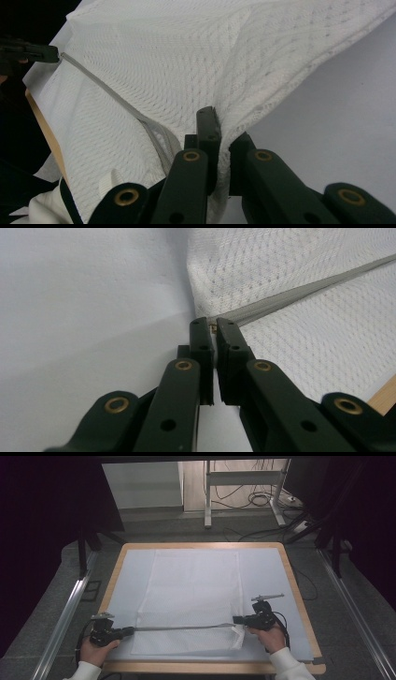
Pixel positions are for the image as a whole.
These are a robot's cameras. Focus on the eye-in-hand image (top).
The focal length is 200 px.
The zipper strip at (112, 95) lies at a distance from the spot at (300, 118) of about 18.5 cm.
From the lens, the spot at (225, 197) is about 8.3 cm away.
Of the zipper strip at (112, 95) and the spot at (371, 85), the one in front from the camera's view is the spot at (371, 85).
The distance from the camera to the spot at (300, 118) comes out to 12.3 cm.
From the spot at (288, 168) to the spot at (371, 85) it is 8.9 cm.
